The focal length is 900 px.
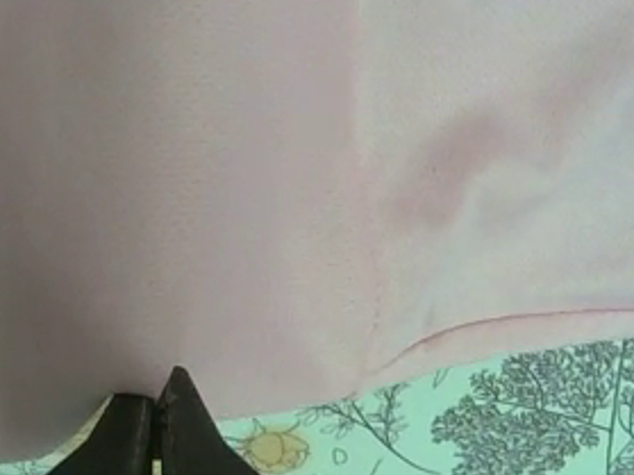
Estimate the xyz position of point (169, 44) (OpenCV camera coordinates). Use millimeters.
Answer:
(-28, -36, 166)

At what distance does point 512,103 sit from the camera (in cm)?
21.1

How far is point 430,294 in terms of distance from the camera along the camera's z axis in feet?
0.748

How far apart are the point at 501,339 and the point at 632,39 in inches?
3.25

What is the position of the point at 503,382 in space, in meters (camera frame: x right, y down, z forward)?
(0.053, 0.042, 0.268)

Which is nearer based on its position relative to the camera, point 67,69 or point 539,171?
point 67,69

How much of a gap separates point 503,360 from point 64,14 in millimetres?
160

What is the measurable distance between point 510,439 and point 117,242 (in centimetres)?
16.4

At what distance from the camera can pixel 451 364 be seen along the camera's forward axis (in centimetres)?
25.2

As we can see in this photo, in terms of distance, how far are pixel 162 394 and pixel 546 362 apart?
168mm

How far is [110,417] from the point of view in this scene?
0.111 m

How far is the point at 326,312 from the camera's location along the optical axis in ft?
0.674

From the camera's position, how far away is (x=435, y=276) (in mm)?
225

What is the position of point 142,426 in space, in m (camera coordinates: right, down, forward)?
(-0.022, 0.024, 0.110)

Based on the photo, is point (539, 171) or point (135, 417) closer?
point (135, 417)

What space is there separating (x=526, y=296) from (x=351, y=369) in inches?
2.00

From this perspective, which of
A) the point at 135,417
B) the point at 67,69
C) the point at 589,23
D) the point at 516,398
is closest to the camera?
the point at 135,417

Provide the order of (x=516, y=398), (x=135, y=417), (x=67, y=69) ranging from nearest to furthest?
(x=135, y=417)
(x=67, y=69)
(x=516, y=398)

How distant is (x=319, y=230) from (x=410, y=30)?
0.046m

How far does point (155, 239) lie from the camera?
16.8 cm

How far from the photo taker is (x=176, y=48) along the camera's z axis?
16.7 centimetres

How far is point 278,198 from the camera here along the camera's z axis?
18.9cm
